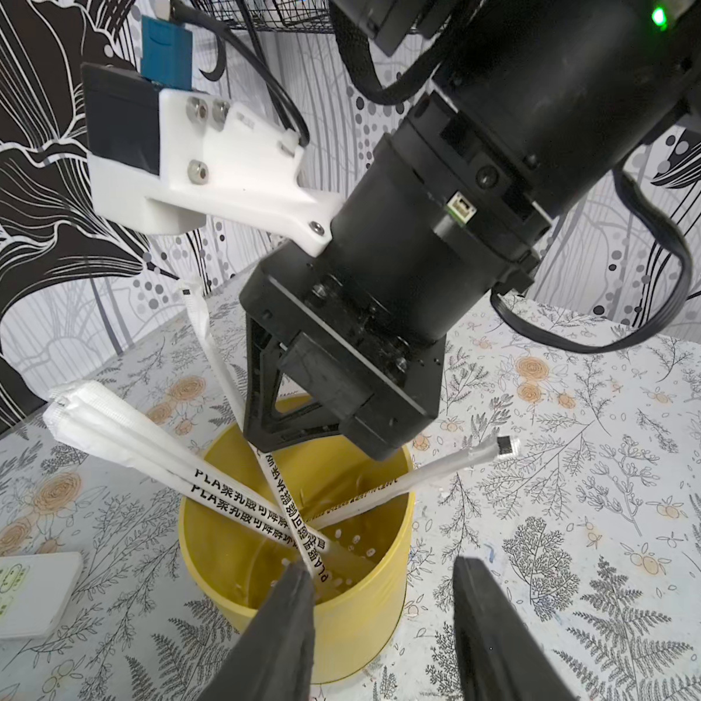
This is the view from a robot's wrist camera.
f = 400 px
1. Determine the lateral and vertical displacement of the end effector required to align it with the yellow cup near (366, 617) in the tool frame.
0.2 in to the left, 4.0 in down
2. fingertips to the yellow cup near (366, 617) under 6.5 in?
yes
